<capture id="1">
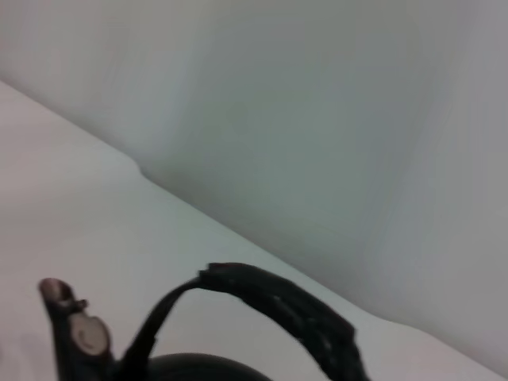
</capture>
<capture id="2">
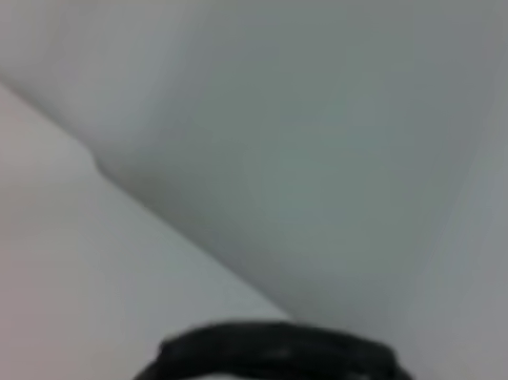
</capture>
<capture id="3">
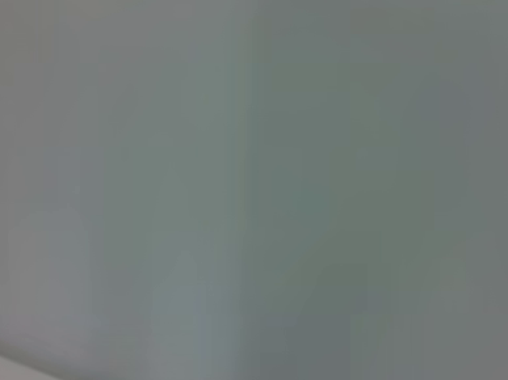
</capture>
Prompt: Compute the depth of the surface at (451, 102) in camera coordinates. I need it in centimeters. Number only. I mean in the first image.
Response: 42.2

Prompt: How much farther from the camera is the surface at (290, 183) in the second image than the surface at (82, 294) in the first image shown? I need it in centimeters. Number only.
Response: 15.0

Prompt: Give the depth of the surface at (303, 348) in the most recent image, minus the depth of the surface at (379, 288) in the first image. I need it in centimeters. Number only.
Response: 7.5

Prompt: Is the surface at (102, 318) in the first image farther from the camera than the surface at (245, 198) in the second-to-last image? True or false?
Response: false

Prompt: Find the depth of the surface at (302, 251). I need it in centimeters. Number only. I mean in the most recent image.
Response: 55.9

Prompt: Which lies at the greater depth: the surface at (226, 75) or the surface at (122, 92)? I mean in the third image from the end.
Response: surface at (122, 92)

